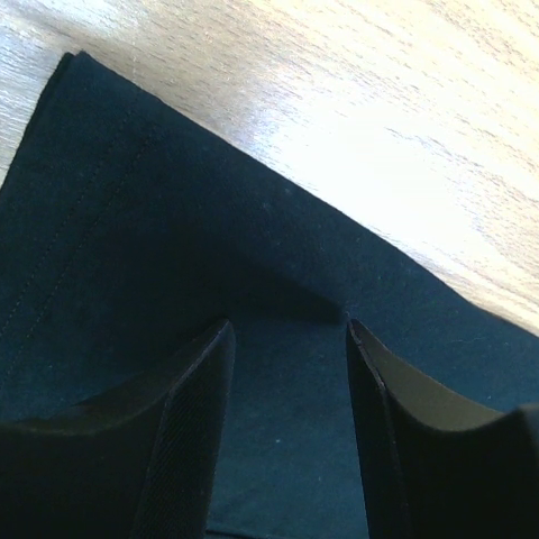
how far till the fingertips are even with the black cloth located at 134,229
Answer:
Roughly 0.011 m ahead of the tips.
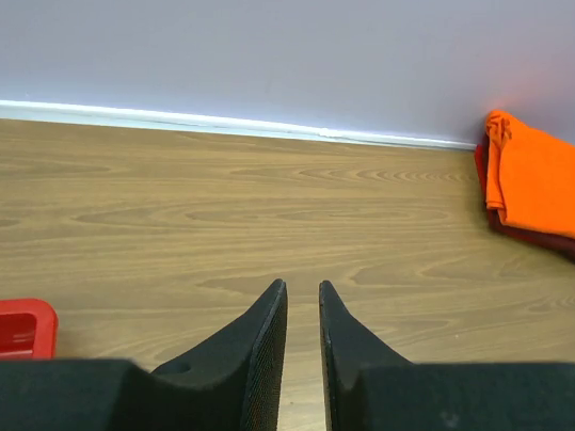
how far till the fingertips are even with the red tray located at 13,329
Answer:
Roughly 0.082 m ahead of the tips.
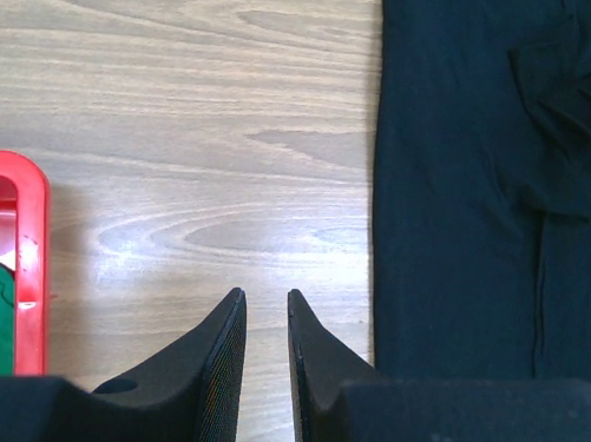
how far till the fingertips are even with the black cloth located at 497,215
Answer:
Roughly 0.183 m ahead of the tips.
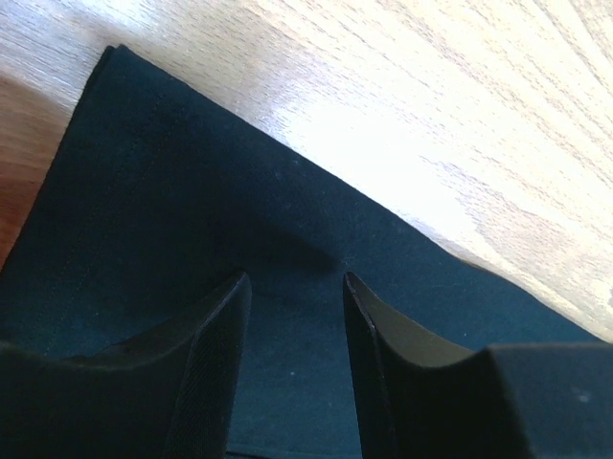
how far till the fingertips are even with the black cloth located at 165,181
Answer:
Roughly 0.014 m ahead of the tips.
